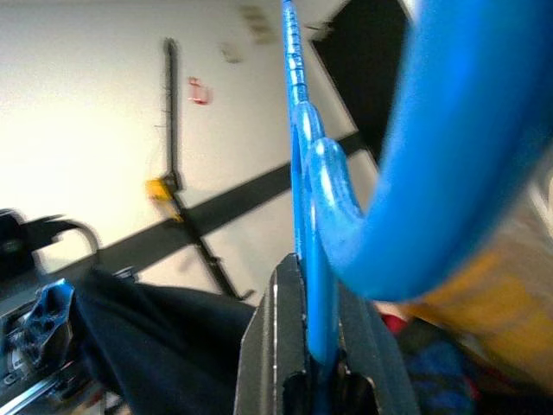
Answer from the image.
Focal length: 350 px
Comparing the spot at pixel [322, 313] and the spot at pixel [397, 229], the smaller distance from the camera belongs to the spot at pixel [397, 229].
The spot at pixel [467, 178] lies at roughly 3.1 cm from the camera.
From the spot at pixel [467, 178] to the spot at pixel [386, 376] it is 4.7 cm.
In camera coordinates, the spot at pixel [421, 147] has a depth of 3.3 cm.
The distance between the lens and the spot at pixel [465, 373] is 36.9 cm.
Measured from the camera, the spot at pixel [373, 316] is 7.1 cm away.
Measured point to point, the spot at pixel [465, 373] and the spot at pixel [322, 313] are 39.5 cm apart.
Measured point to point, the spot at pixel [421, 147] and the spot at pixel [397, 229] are 0.9 cm apart.
